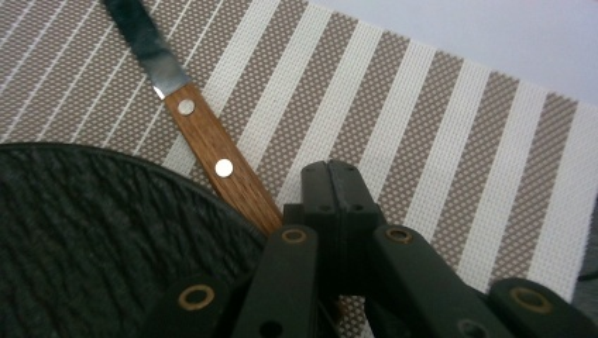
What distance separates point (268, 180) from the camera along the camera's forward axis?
0.113 metres

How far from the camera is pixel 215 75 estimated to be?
123 millimetres

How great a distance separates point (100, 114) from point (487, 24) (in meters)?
0.161

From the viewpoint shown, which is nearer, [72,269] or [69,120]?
[72,269]

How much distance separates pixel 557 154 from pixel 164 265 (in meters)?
0.144

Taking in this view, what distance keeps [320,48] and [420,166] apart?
2.42 inches

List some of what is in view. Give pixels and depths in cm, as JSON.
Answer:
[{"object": "wooden-handled knife", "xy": [212, 159], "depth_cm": 10.6}, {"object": "dark woven mat", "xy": [90, 238], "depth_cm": 9.5}, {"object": "striped placemat", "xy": [436, 127], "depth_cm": 11.6}]

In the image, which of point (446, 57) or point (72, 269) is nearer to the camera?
point (72, 269)

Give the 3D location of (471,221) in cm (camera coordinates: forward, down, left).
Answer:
(10.9, 1.9, -6.2)

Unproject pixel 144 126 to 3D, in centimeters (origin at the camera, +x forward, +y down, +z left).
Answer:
(11.9, -1.7, 6.0)

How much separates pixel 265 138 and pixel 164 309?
0.074 metres

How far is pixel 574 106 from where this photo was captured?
0.117 metres

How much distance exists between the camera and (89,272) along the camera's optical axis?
95mm

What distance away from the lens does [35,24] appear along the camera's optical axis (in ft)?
0.428

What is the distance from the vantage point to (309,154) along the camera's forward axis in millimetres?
115

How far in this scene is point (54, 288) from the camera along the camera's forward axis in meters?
0.095

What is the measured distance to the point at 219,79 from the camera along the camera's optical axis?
0.123m
